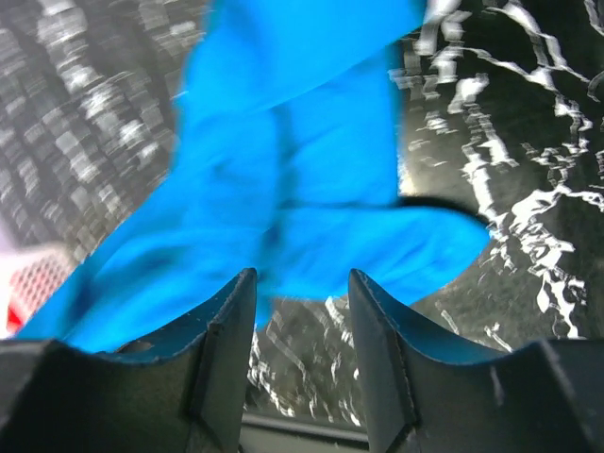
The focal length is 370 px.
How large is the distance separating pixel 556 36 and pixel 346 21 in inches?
4.10

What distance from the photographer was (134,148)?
381 millimetres

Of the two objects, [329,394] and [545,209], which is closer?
[545,209]

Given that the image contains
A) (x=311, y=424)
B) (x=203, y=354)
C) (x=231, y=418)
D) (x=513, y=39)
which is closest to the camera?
(x=203, y=354)

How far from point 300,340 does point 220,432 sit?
0.305 meters

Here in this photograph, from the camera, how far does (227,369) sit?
98 mm

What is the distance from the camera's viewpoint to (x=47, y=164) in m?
0.492

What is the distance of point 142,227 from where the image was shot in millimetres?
308

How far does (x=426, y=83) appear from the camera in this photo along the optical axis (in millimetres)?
214

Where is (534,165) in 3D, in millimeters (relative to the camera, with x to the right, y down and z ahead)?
(128, -36, 205)

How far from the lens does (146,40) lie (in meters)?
0.306

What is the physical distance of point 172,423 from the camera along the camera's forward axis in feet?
0.200

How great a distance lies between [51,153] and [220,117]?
1.135ft

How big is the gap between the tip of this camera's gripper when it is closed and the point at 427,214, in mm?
130

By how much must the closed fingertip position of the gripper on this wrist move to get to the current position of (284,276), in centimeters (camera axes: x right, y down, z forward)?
(-1.6, 1.9, 16.1)

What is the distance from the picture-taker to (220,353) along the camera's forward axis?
3.52 inches

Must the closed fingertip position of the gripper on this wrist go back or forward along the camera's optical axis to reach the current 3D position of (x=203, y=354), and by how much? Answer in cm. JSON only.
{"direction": "back", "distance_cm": 7.3}

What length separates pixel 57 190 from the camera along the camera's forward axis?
0.511 m

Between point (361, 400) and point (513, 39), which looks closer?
point (513, 39)

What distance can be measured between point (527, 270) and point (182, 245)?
0.249 m

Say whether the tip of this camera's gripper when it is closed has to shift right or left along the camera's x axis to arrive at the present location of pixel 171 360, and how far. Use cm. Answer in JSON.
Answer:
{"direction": "left", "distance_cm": 2.1}

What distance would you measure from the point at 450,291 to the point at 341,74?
0.169 meters

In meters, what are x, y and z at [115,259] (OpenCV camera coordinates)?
(-0.159, 0.024, 0.307)

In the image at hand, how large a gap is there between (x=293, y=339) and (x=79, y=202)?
0.345m

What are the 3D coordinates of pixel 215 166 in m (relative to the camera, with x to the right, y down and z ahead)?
(-0.069, -0.049, 0.282)

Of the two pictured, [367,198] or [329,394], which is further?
[329,394]

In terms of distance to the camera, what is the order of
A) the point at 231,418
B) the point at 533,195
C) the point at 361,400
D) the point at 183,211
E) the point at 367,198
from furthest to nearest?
the point at 361,400
the point at 183,211
the point at 367,198
the point at 533,195
the point at 231,418
